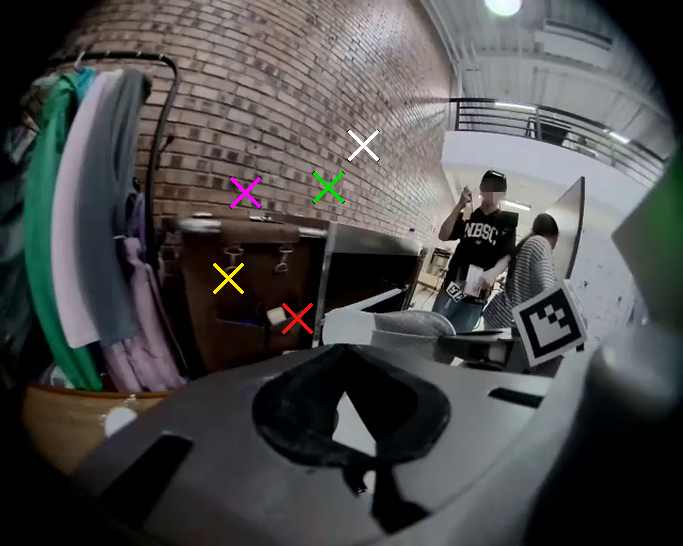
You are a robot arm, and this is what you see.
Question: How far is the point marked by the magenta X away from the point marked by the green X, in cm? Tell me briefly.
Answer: Best guess: 49.1 cm.

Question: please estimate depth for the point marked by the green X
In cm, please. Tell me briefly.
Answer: Maybe 93.2 cm.

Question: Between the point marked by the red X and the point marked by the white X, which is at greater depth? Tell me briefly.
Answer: The point marked by the white X, by depth.

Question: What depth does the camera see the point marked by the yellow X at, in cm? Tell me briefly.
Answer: Somewhere near 27.8 cm.

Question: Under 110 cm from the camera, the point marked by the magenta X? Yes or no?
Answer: yes

